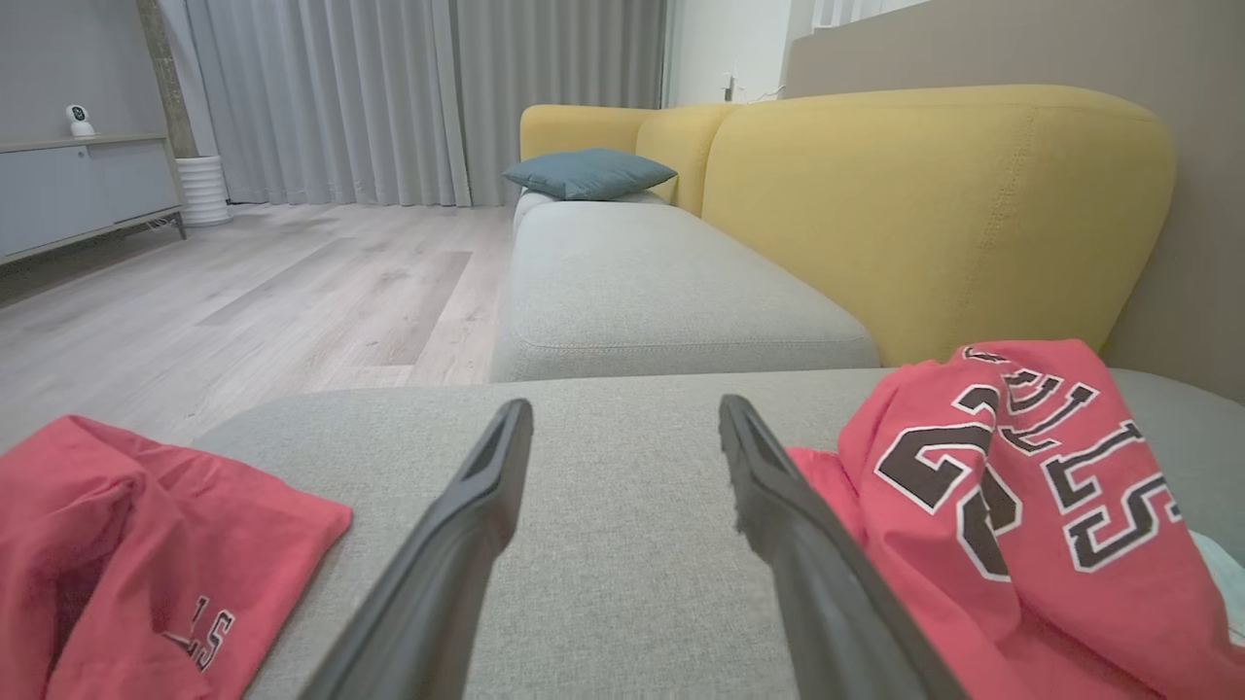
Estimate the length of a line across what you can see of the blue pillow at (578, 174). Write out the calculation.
Physical size ≈ 65.8 cm
Endpoints: (503, 174), (676, 174)
Size in the image = 676 - 503 = 173 px
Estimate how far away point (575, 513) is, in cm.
28.7
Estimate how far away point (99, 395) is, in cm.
105.3
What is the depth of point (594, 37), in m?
3.195
